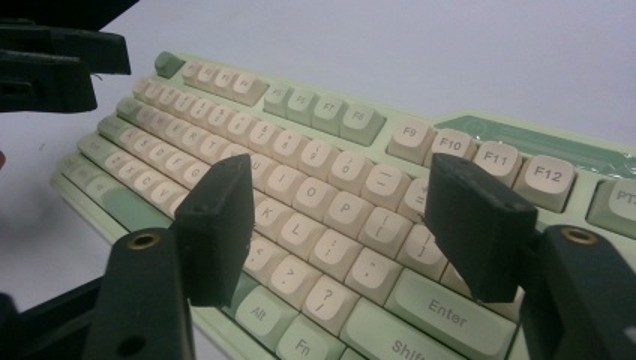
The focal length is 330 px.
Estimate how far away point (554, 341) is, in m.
0.06
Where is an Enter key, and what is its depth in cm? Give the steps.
Position in the image: (441, 308)
Opposite edges: (439, 339), (461, 298)
Size in pixels = √((461 - 439)² + (339 - 298)²) = 47 px
Physical size ≈ 1.6 cm
Distance from the camera = focal length · physical size / size in pixels = 330 · 1.6 / 47 = 11.2 cm
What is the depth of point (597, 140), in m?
0.13
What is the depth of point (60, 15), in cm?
48.5
